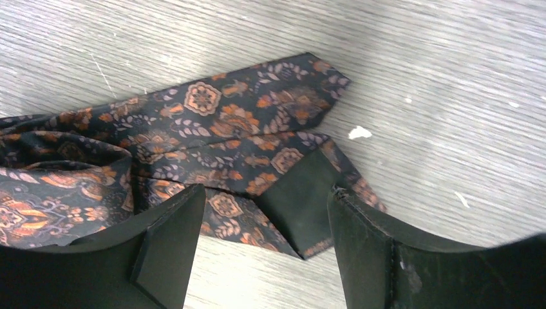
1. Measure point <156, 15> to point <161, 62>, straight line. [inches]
0.9
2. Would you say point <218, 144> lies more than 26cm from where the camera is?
nope
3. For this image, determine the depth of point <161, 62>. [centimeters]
14.5
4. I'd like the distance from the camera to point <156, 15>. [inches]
5.4
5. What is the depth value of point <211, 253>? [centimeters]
18.6
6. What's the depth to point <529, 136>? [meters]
0.128
